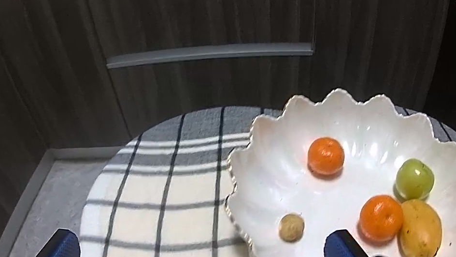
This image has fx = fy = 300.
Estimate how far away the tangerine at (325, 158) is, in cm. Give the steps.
Actual size ≈ 4.9 cm
Edges: (325, 136), (325, 178)
Apparent size = 178 − 136 = 42 px
Depth = focal length × actual size ÷ apparent size = 300 × 4.9 ÷ 42 = 35.0 cm
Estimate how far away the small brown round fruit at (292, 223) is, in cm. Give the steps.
Actual size ≈ 3.0 cm
Edges: (287, 242), (295, 213)
Apparent size = √((295 − 287)² + (242 − 213)²) = 30 px
Depth = focal length × actual size ÷ apparent size = 300 × 3.0 ÷ 30 = 30.0 cm
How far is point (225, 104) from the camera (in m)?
0.897
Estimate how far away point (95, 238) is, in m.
0.321
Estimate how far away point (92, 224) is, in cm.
33.6
